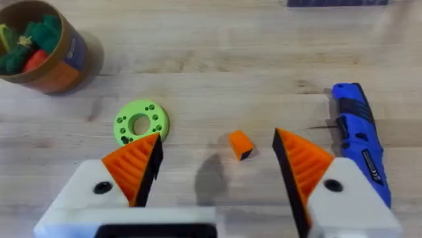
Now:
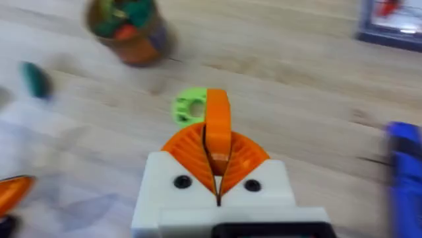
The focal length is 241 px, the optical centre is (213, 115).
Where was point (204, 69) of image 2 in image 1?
[139, 77]
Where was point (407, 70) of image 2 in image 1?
[337, 28]
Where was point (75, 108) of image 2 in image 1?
[4, 160]
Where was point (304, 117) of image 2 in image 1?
[254, 101]
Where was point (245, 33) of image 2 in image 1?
[172, 26]
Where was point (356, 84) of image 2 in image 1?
[294, 54]
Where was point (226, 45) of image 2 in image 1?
[156, 45]
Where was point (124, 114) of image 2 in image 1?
[65, 151]
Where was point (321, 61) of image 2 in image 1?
[256, 39]
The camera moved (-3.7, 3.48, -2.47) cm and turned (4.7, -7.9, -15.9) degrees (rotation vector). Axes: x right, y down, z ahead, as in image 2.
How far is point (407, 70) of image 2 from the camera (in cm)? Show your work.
Match in image 1: (337, 28)
Lens distortion: small
With the camera's turn undone = (337, 28) rotated by (-4.7, 7.9, 15.9) degrees = (397, 87)
Parallax in y = 87 - 70 = 17 px
Pixels from centre = 87 - 115 = -28 px
Depth = (focal length * move down - pixels from centre * move ahead) / parallax = (241 * 3.48 - (-28) * (-2.47)) / 17 = (838.68 - 69.16) / 17 = 769.52 / 17 = 45.3 cm
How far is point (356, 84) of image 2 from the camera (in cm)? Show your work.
Match in image 1: (294, 54)
Lens distortion: small
With the camera's turn undone = (294, 54) rotated by (-4.7, 7.9, 15.9) degrees = (343, 102)
Parallax in y = 102 - 84 = 18 px
Pixels from centre = 102 - 115 = -13 px
Depth = (focal length * move down - pixels from centre * move ahead) / parallax = (241 * 3.48 - (-13) * (-2.47)) / 18 = (838.68 - 32.11) / 18 = 806.57 / 18 = 44.8 cm
